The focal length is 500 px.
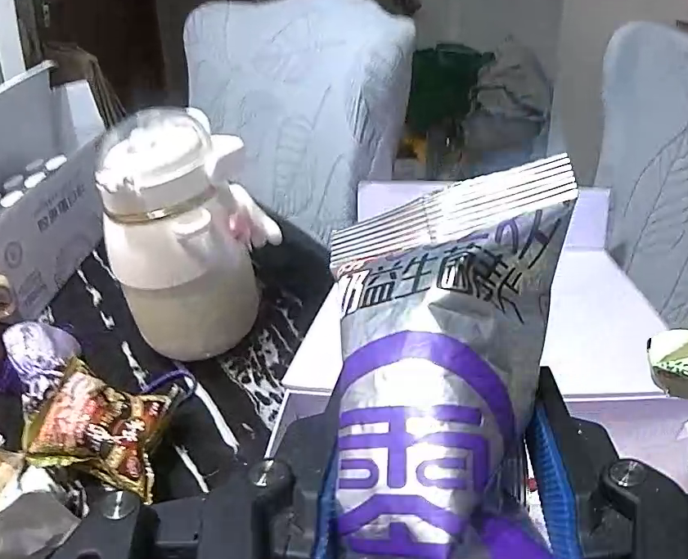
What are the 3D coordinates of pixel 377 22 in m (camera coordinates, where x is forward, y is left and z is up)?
(0.400, -0.022, 0.225)

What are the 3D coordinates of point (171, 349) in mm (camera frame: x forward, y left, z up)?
(332, 121, -48)

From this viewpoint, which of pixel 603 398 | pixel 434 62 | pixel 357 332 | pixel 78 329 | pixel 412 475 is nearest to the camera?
pixel 412 475

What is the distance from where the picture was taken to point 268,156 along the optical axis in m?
0.561

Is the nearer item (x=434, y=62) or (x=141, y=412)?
(x=141, y=412)

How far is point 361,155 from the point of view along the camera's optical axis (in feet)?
1.336

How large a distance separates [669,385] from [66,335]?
0.390 m

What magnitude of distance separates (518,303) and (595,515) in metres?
0.044

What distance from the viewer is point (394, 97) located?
0.377m

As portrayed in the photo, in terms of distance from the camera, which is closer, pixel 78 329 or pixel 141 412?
pixel 141 412

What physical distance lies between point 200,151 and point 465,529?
27.0 cm

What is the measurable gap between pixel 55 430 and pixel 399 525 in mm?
267

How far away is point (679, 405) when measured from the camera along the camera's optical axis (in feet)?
0.692

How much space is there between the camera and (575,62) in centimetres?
134.6

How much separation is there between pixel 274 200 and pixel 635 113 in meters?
0.390

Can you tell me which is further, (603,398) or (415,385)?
(603,398)

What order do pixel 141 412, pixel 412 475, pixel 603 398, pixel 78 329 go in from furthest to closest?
1. pixel 78 329
2. pixel 141 412
3. pixel 603 398
4. pixel 412 475

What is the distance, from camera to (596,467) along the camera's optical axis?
0.076 meters

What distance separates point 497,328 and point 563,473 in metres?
0.029

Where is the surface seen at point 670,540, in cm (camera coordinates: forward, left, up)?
(5.4, -4.5, -4.0)

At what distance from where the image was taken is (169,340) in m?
0.326

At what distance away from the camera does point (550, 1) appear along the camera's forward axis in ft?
5.255

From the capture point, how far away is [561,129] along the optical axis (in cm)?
151.0
